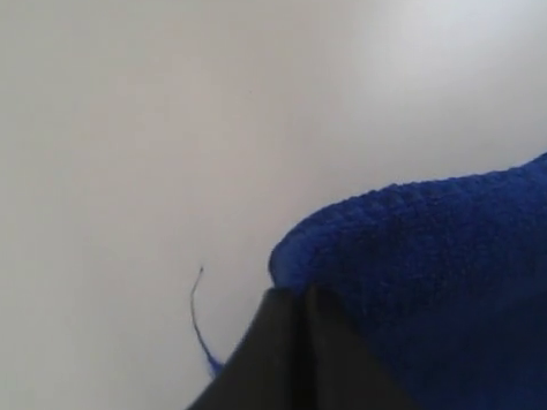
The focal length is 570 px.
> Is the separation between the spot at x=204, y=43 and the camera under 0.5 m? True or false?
True.
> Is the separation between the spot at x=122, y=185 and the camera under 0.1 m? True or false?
False.
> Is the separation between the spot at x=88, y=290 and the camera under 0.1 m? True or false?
False.
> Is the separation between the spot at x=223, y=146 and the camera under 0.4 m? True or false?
True.
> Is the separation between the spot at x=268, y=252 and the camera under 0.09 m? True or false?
False.
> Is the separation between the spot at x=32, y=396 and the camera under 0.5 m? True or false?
True.
